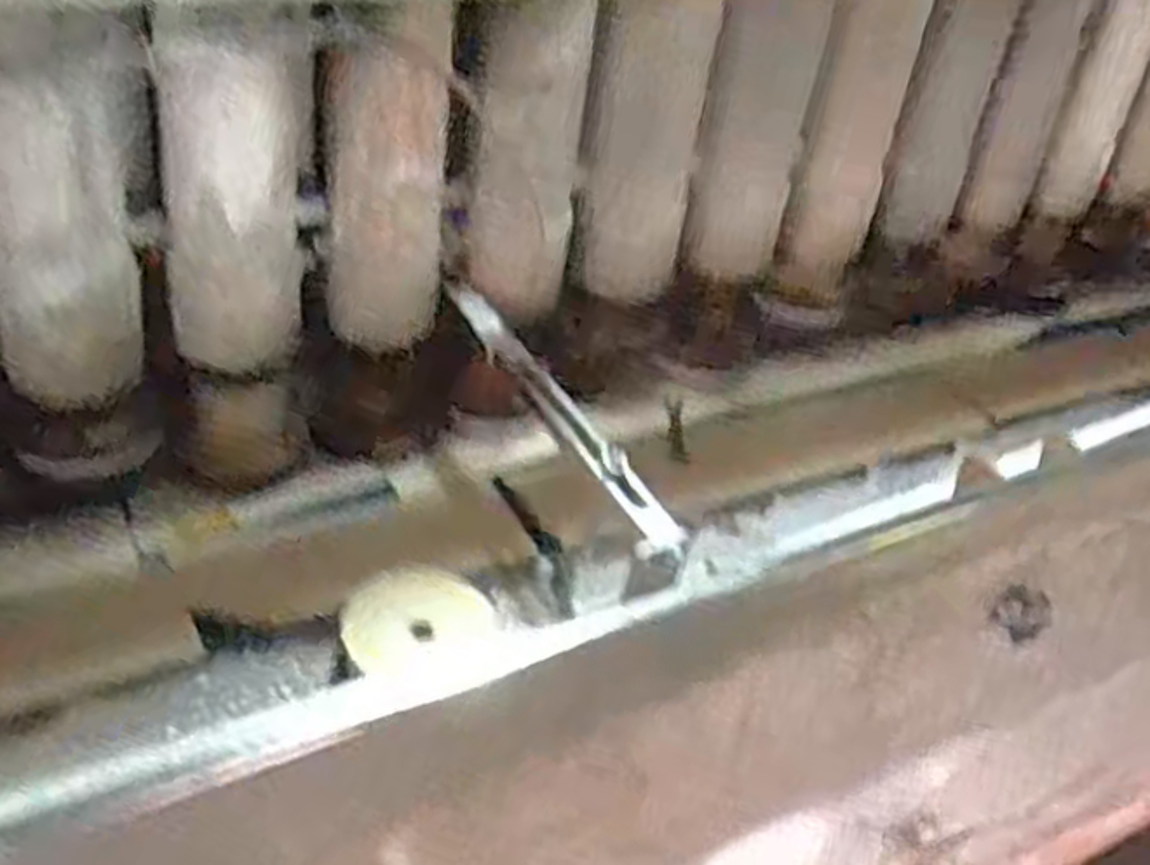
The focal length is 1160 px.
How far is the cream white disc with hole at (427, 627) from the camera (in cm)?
91.0
